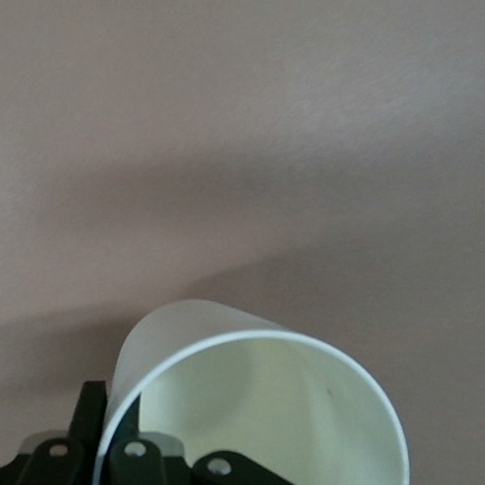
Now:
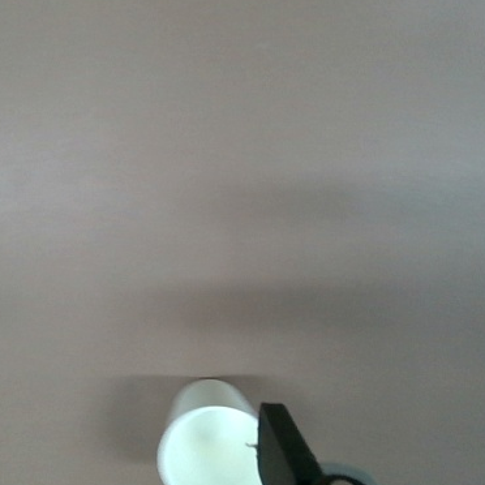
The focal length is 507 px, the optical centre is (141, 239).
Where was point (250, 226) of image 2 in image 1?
[87, 13]
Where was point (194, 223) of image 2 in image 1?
out of view
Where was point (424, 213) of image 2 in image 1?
out of view
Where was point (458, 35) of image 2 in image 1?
out of view
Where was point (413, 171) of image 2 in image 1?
out of view
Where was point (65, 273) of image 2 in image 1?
out of view
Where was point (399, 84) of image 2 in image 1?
out of view
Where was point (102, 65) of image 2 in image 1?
out of view
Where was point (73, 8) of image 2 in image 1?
out of view
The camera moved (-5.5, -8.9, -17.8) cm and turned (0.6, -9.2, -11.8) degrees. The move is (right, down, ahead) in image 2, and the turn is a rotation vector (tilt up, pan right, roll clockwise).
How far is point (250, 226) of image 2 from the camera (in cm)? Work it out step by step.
In image 1: (87, 13)
Lens distortion: small
Corrected for the turn = (87, 13) rotated by (-0.6, 9.2, 11.8) degrees = (215, 21)
Shift in y = 21 - 226 = -205 px
Pixels from centre = 21 - 239 = -218 px
Depth = (focal length * move down - pixels from centre * move ahead) / shift = (507 * (-8.9) - (-218) * (-17.8)) / (-205) = (-4512.3 - 3880.4) / (-205) = -8392.7 / (-205) = 40.9 cm
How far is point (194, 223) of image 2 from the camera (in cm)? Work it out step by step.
In image 1: out of view, so can't triangulate
Estimated depth ~ 41.1 cm
